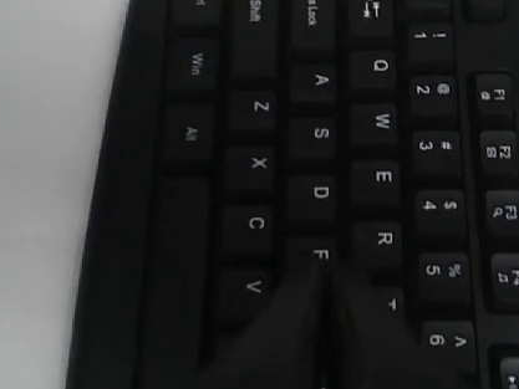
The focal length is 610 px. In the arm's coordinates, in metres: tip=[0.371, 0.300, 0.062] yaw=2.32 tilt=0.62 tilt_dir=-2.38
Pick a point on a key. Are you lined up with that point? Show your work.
Key: pixel (253, 26)
Spot straight below the gripper: (319, 331)
Error right in the picture ≈ -0.023 m
Error up in the picture ≈ 0.095 m
Picture right, in the arm's axes = (cos(yaw), sin(yaw)) = (cos(2.32), sin(2.32)) = (-0.681, 0.732)
Picture up, in the arm's axes = (-sin(yaw), cos(yaw)) = (-0.732, -0.681)
Move = error right × picture right + error up × picture up = -0.023 × (-0.681, 0.732) + 0.095 × (-0.732, -0.681) = (-0.054, -0.082) m
New position = tip + move = (0.371, 0.300) + (-0.054, -0.082) = (0.317, 0.218) m
Length of the move = √((-0.054)² + (-0.082)²) = 0.098 m
Lined up (within 0.02 m)? 0.098 ≥ 0.02, so no
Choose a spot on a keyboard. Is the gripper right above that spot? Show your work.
Keyboard: pixel (327, 111)
Spot straight below the gripper: (319, 331)
Error right in the picture ≈ 0.002 m
Error up in the picture ≈ 0.067 m
Picture right, in the arm's axes = (cos(yaw), sin(yaw)) = (cos(2.32), sin(2.32)) = (-0.681, 0.732)
Picture up, in the arm's axes = (-sin(yaw), cos(yaw)) = (-0.732, -0.681)
Move = error right × picture right + error up × picture up = 0.002 × (-0.681, 0.732) + 0.067 × (-0.732, -0.681) = (-0.050, -0.044) m
New position = tip + move = (0.371, 0.300) + (-0.050, -0.044) = (0.321, 0.256) m
Length of the move = √((-0.050)² + (-0.044)²) = 0.067 m
Lined up (within 0.02 m)? 0.067 ≥ 0.02, so no
